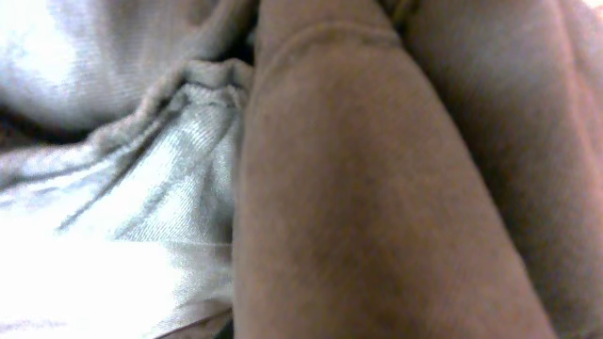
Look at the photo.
Is the surface at (x=587, y=270) nearer to the point the photo was taken from than the surface at (x=78, y=222)?
yes
Estimate how far from the lens the surface at (x=157, y=308) is. Use millimetres. A rough figure will do. Digits only.
135
Determine whether the surface at (x=343, y=275) or the surface at (x=121, y=234) is closer to the camera.
surface at (x=343, y=275)
Please tell me the depth of the surface at (x=174, y=266) as seen from the camera. Use millimetres. A rough figure will do. Digits only.
124
Estimate depth: the surface at (x=141, y=227). Use millimetres. A rough figure will do. Digits only.
118
The surface at (x=78, y=222) and the surface at (x=174, y=266): distance (millimetres)? A rough figure will do. Digits only.
40
For the log: distance between the surface at (x=157, y=308) and the surface at (x=141, y=227) (millimetres)? A rough figure will do. Digits only.
43
